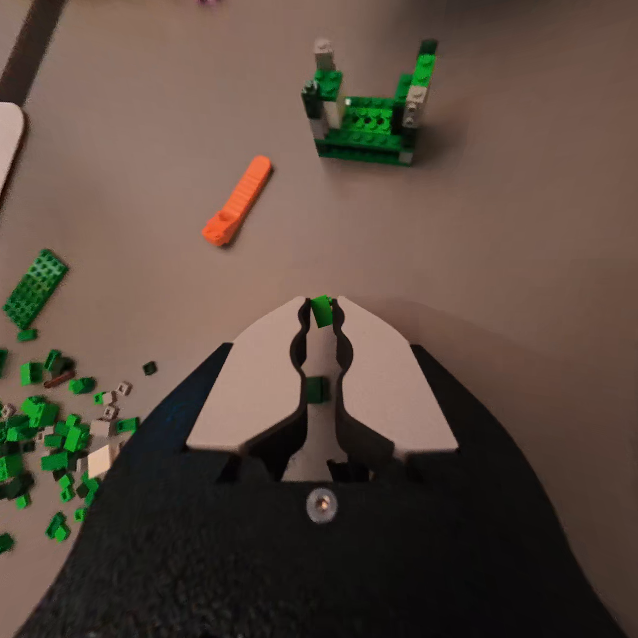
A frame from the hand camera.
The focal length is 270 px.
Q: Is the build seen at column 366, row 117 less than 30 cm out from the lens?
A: Yes.
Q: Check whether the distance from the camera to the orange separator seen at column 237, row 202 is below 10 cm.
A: No.
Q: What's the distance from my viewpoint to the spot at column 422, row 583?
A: 4.1 cm.
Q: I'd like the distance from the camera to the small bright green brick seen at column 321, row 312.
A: 14.3 cm.
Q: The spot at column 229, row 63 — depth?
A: 21.8 cm.
